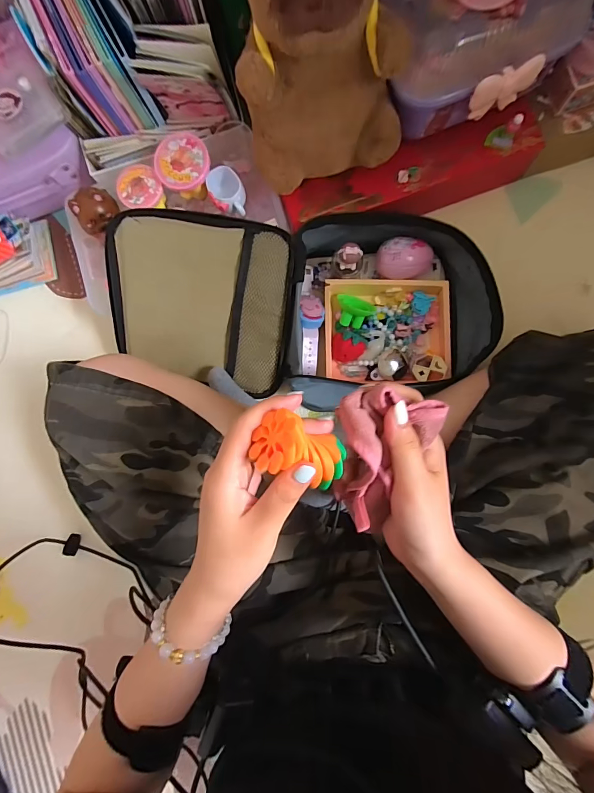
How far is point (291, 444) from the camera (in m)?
0.214
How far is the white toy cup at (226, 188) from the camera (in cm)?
46.5
